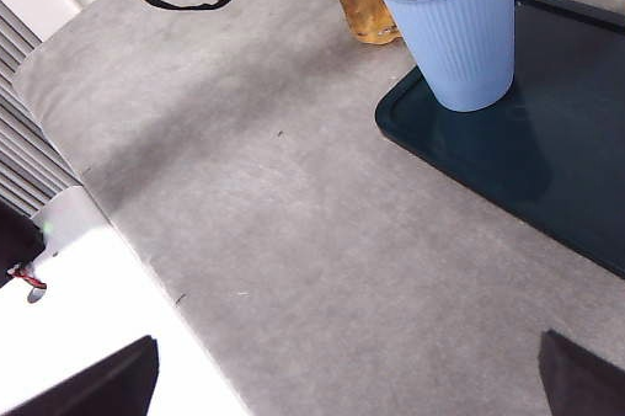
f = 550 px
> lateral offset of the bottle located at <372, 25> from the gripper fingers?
1.9 cm to the right
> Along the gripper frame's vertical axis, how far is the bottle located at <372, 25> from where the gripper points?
5.4 cm up
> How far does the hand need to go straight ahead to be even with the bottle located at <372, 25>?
approx. 37.3 cm
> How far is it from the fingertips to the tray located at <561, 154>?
approx. 26.1 cm
